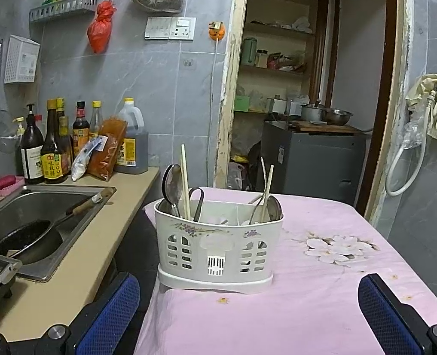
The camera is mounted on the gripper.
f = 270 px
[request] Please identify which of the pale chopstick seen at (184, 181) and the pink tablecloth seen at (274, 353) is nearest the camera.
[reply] The pink tablecloth
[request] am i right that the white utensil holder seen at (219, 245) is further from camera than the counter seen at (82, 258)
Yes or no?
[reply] No
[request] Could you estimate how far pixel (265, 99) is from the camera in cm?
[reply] 215 centimetres
